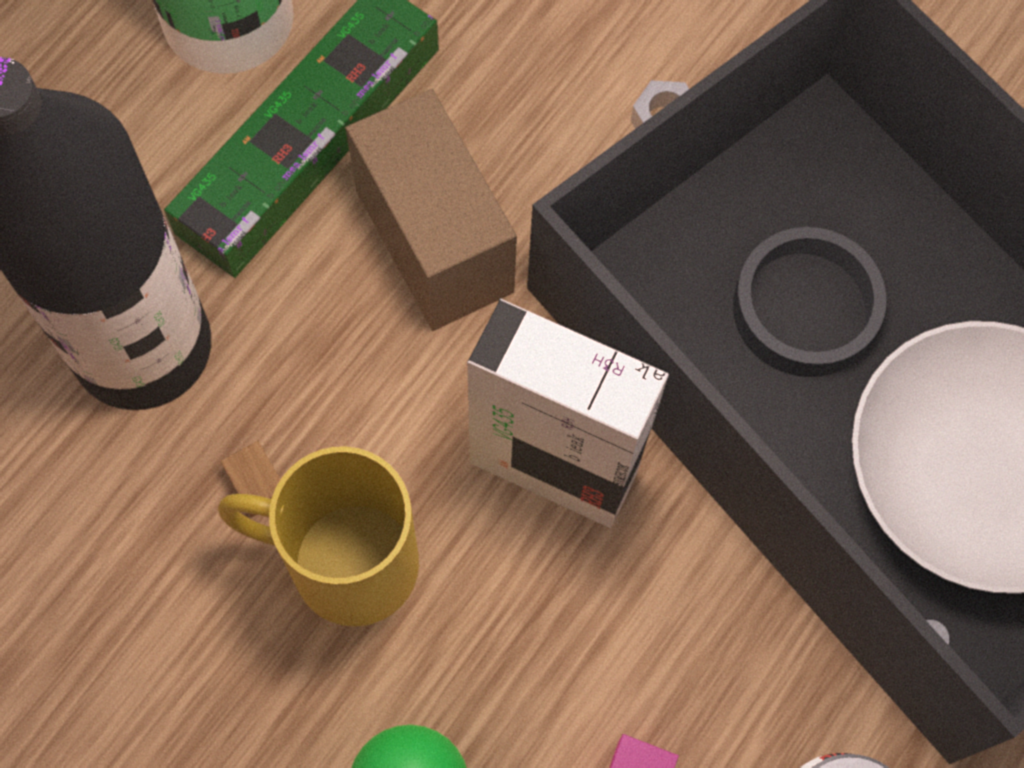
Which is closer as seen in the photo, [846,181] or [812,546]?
[812,546]

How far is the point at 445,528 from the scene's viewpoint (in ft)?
3.141

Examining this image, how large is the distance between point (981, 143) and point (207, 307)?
19.13 inches

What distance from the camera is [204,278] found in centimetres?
100.9

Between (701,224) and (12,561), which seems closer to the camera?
(12,561)

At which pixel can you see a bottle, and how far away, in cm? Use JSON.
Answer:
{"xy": [94, 248], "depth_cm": 77.4}

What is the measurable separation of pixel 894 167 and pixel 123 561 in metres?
0.546

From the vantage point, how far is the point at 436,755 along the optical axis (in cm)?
85.4

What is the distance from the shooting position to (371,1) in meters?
1.036

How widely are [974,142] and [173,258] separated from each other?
483 millimetres

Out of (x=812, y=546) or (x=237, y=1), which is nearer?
(x=812, y=546)

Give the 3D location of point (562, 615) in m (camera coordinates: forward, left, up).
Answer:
(0.941, -0.030, -0.136)

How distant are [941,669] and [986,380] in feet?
0.729

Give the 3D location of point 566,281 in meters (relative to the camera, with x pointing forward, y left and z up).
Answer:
(0.935, -0.032, 0.060)

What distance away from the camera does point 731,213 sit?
40.45 inches

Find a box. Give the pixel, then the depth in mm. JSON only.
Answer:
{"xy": [559, 412], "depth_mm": 811}

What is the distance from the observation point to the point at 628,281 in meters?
1.010

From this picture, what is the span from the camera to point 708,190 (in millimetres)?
1033

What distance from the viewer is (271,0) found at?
3.330 feet
